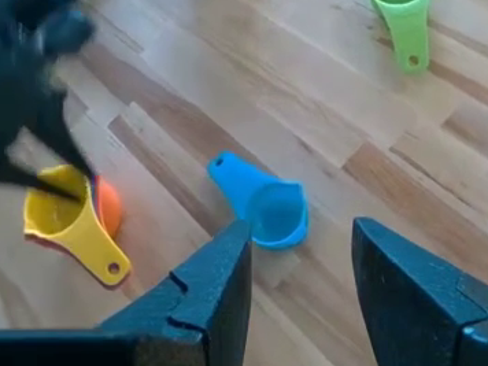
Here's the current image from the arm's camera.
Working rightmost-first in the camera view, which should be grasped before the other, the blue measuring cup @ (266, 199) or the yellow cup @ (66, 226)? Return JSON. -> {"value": "the blue measuring cup"}
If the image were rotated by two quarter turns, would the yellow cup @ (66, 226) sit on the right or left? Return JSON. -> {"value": "right"}
